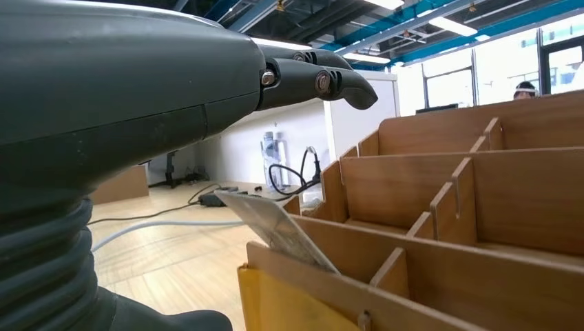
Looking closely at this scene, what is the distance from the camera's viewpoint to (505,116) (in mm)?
194

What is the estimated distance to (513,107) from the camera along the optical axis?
18.9 centimetres

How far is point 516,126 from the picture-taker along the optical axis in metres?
0.190

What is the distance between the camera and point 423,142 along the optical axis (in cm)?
23.9

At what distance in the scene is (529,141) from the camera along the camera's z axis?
0.612ft

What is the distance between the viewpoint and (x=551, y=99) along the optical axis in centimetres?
17.4

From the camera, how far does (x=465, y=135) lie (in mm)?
216
